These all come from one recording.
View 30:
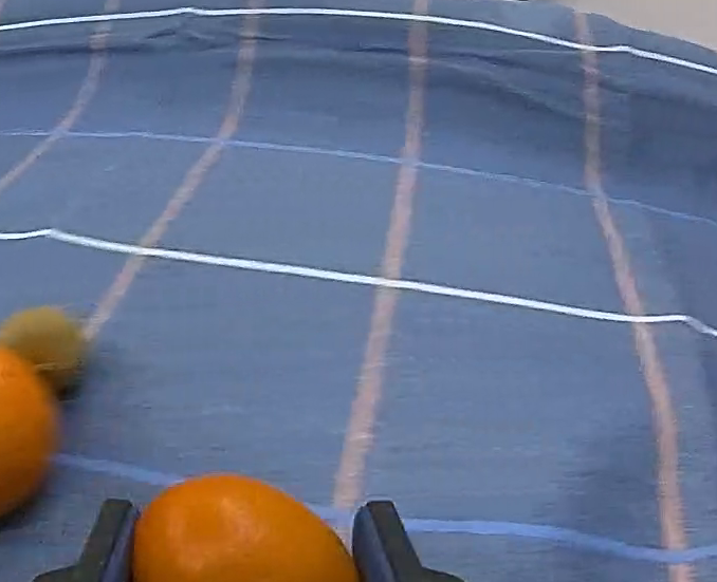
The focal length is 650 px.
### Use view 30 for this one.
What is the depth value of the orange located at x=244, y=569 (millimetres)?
94

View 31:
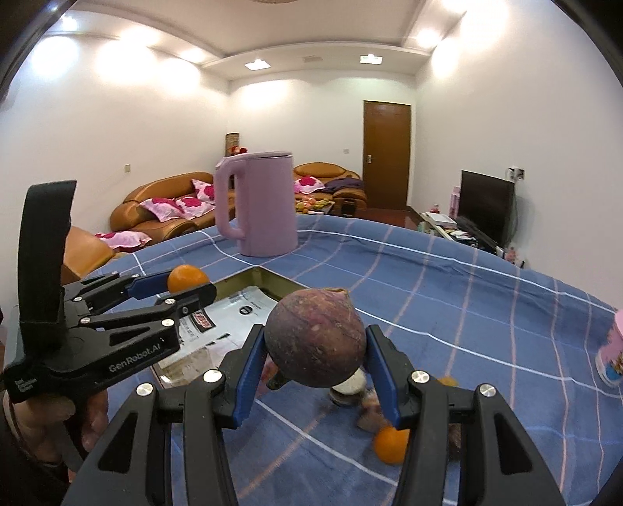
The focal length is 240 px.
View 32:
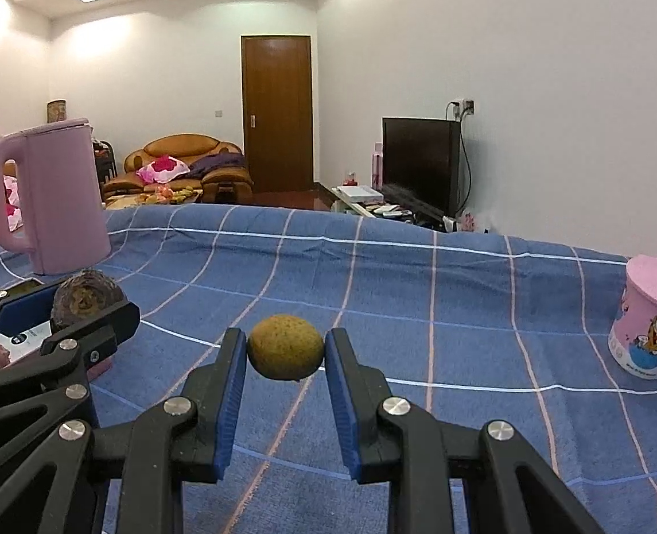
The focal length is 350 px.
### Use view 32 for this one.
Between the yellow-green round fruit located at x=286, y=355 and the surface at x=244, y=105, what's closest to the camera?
yellow-green round fruit located at x=286, y=355

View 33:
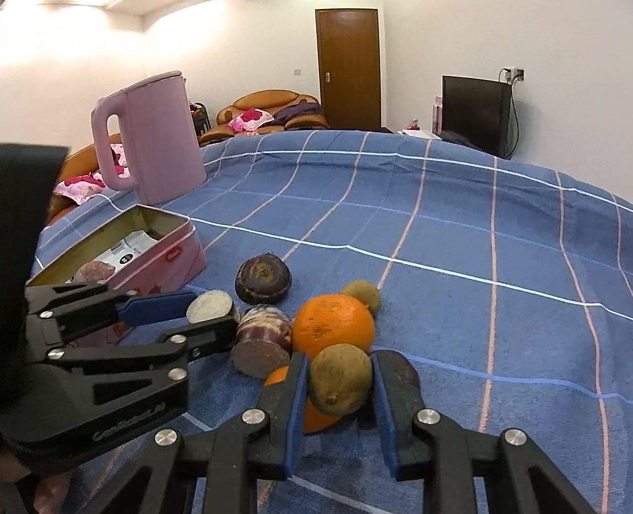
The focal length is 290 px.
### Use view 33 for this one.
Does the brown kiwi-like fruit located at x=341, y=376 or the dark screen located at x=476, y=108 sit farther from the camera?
dark screen

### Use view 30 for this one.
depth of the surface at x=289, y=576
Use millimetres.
96

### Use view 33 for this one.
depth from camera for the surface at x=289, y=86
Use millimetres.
3673

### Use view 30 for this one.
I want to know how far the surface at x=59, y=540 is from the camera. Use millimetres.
136

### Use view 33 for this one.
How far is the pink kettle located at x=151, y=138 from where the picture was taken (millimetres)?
386

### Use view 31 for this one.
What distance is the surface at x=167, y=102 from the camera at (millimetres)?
2233

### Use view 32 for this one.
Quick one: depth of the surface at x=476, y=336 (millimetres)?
303

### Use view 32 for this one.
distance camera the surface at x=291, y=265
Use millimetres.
397

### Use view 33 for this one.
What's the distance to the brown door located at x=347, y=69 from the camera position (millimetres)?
3581

